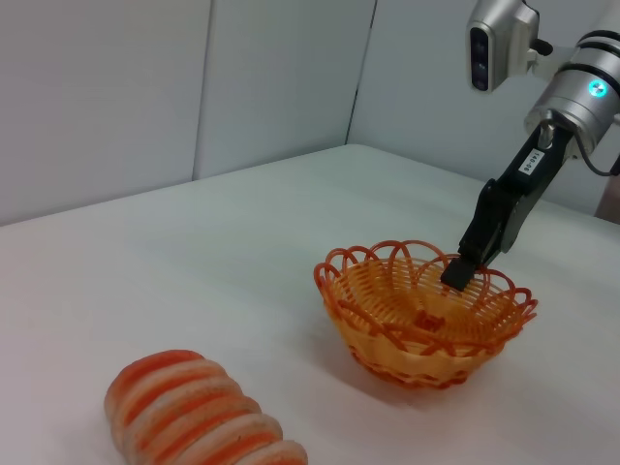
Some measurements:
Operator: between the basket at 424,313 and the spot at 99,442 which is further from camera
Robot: The basket at 424,313
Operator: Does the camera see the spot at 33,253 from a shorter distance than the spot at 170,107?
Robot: Yes
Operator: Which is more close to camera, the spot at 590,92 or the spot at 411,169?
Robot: The spot at 590,92
